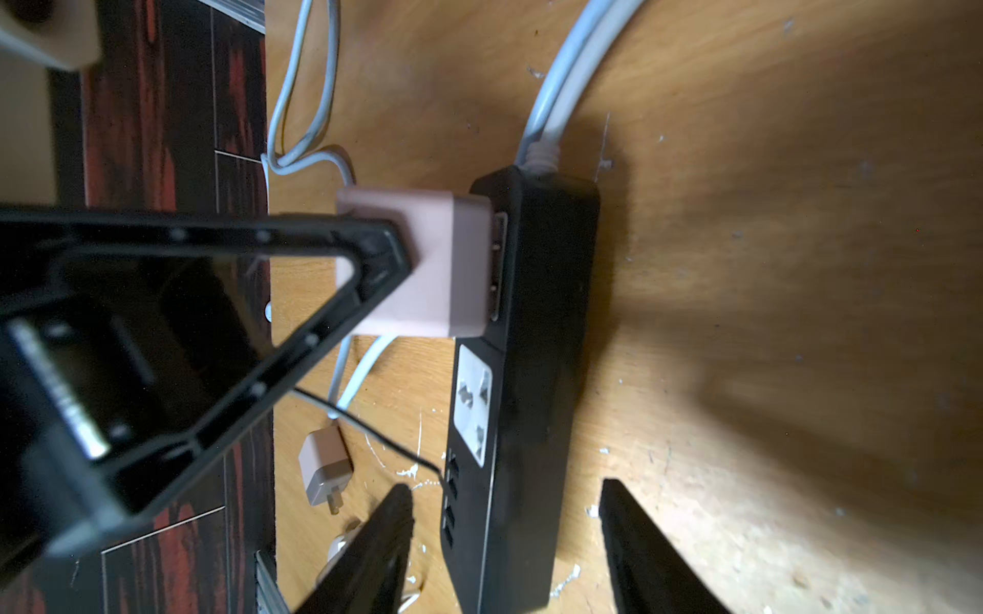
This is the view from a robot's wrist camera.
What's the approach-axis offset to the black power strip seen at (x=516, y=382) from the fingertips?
~2.7 cm
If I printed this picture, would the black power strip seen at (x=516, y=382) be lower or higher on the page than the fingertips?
higher
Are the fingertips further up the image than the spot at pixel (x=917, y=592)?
yes
